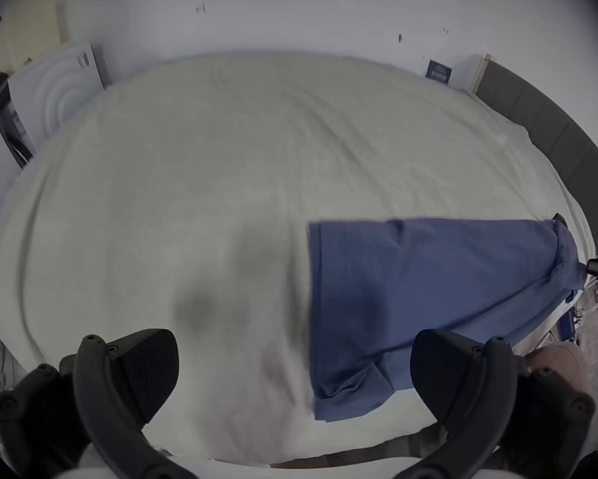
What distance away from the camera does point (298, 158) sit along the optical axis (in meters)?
0.267

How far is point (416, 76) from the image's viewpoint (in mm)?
721

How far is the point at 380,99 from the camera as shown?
0.418m

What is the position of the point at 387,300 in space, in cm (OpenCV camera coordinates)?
(8.4, 5.8, 18.4)

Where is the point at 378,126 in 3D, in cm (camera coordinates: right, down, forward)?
(14.9, -20.6, 33.7)

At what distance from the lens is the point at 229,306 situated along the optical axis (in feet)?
0.555

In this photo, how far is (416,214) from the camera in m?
0.240

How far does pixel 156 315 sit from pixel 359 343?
182 mm

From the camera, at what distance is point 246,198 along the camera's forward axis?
8.95 inches

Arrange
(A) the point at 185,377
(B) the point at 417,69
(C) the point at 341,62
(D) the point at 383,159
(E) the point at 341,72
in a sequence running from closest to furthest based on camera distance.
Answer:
1. (A) the point at 185,377
2. (D) the point at 383,159
3. (E) the point at 341,72
4. (C) the point at 341,62
5. (B) the point at 417,69

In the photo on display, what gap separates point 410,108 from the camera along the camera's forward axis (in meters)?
0.417

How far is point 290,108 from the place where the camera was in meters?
0.341

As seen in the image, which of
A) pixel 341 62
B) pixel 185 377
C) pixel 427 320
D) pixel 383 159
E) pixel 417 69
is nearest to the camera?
pixel 185 377

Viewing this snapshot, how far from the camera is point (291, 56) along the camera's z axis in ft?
2.087

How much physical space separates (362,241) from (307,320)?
9.8cm

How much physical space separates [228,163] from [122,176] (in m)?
0.177

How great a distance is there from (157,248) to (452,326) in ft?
1.046

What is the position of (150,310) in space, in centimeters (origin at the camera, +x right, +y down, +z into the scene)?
(-13.7, 6.8, 15.7)

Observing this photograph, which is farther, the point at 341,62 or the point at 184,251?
the point at 341,62

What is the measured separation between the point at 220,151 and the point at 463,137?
1.816 ft

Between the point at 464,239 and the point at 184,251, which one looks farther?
the point at 464,239

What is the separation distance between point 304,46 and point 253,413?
1211 millimetres

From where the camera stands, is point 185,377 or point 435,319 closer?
point 185,377
